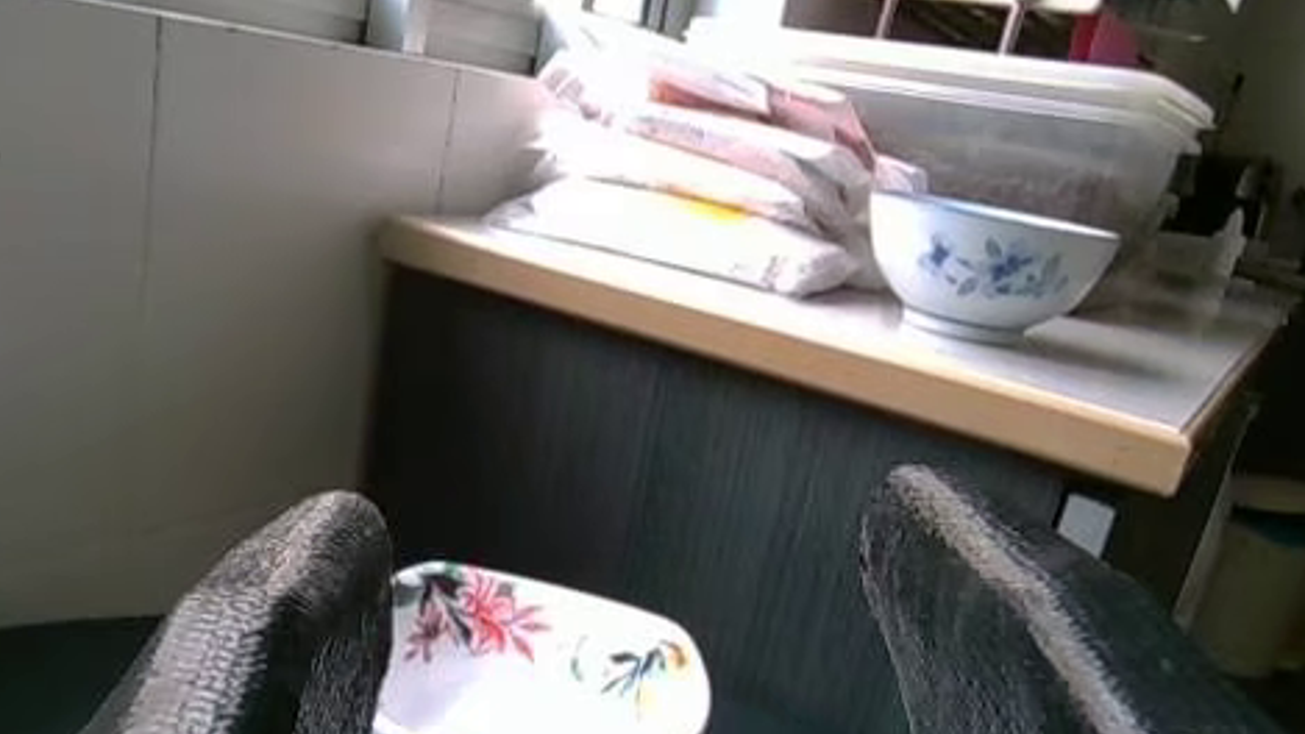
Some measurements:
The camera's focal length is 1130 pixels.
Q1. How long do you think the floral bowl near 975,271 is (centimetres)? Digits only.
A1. 9.8

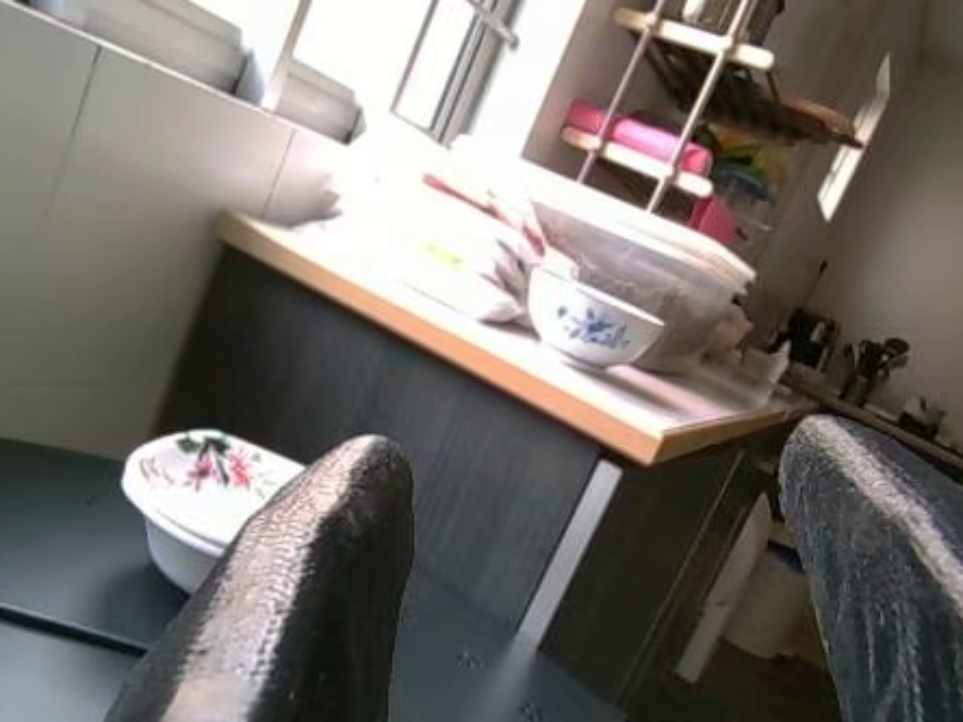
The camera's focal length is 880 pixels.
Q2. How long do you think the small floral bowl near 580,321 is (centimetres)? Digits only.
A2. 10.6

